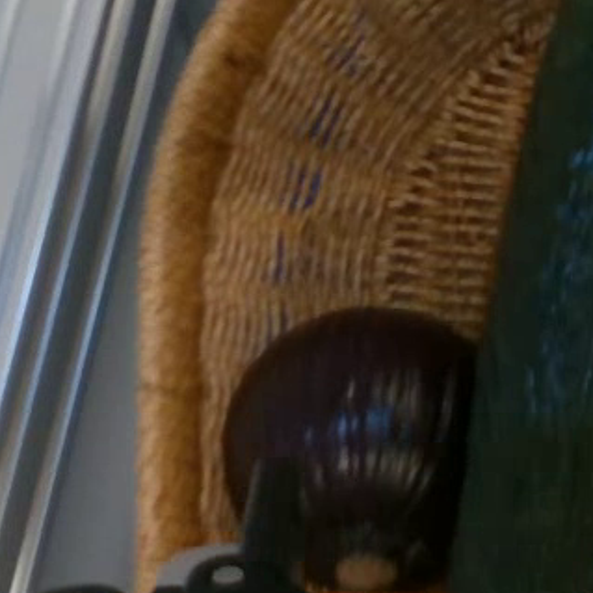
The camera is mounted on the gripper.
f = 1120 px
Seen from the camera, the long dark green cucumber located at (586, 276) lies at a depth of 10 inches.
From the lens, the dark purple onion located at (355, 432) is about 11 inches away.
